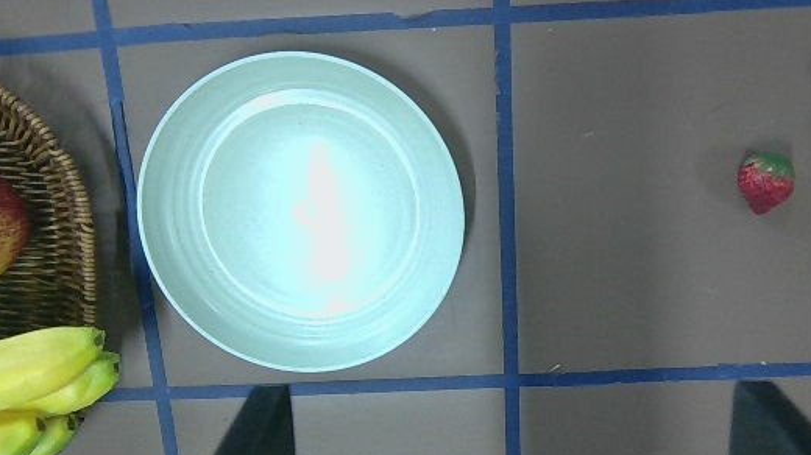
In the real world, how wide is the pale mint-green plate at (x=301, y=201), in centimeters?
My estimate is 19.5 centimeters.
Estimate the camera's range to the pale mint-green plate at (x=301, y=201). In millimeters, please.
Close to 453 millimeters.
